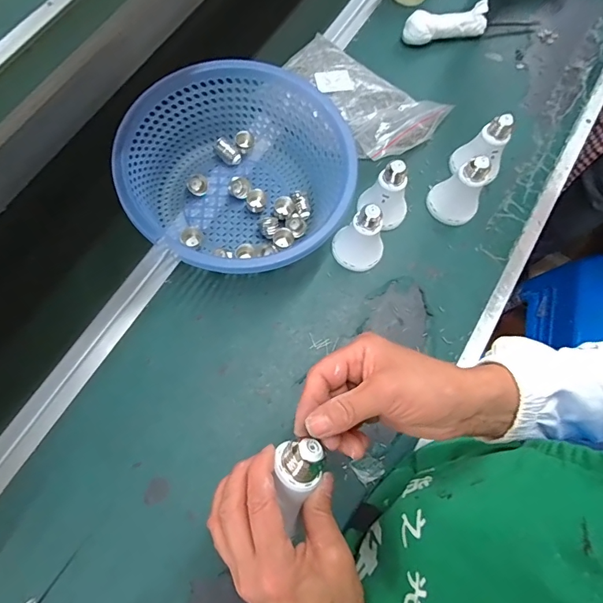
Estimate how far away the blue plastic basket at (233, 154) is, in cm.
53.7
